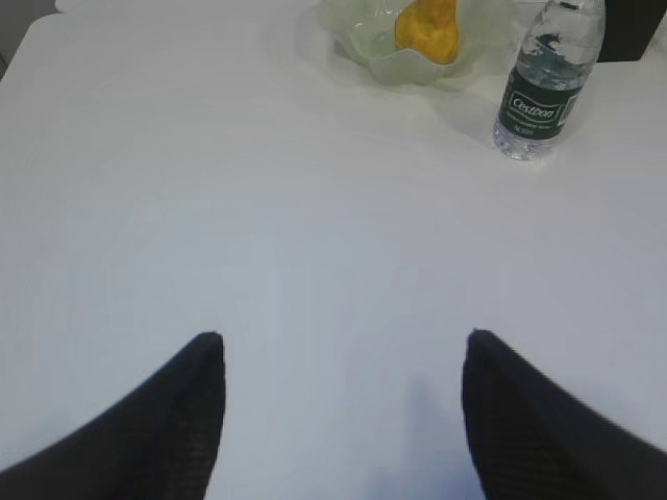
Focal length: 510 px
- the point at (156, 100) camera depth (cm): 53
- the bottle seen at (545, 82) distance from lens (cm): 42
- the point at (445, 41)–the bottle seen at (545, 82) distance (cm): 15
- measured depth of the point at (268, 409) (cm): 34
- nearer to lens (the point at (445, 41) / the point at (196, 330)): point at (196, 330)
